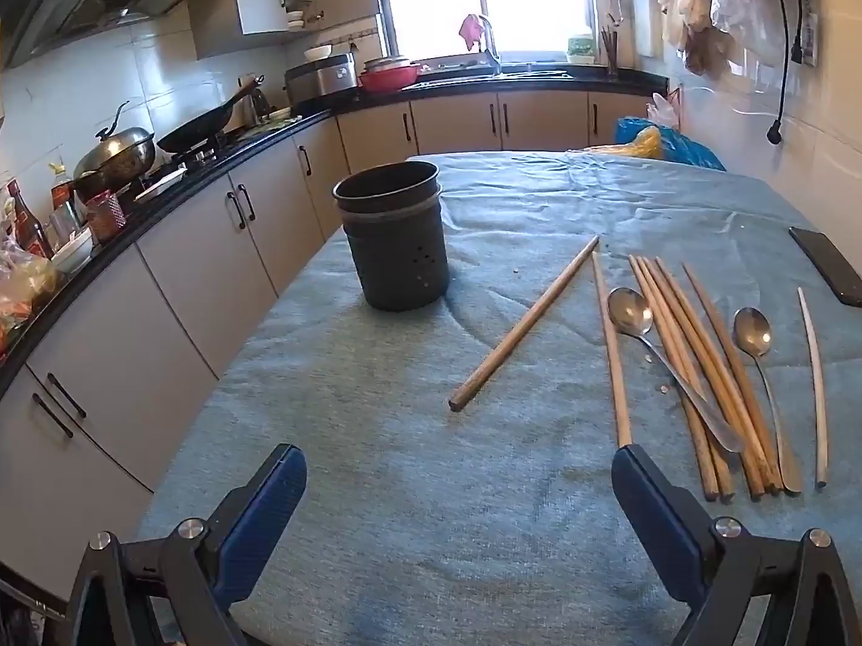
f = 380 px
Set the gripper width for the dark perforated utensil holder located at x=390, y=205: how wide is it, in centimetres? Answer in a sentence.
Width-wise, the dark perforated utensil holder located at x=390, y=205 comes in at 7.1 centimetres.

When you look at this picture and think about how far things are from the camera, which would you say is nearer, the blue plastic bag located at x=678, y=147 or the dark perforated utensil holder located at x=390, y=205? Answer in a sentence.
Comparing the blue plastic bag located at x=678, y=147 and the dark perforated utensil holder located at x=390, y=205, the smaller distance from the camera belongs to the dark perforated utensil holder.

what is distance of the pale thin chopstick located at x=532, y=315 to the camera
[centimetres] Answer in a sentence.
Relative to the camera, the pale thin chopstick located at x=532, y=315 sits at a depth of 27.2 centimetres.

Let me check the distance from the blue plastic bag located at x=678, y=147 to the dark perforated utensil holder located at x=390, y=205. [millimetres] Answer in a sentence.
The distance from the blue plastic bag located at x=678, y=147 to the dark perforated utensil holder located at x=390, y=205 is 967 millimetres.

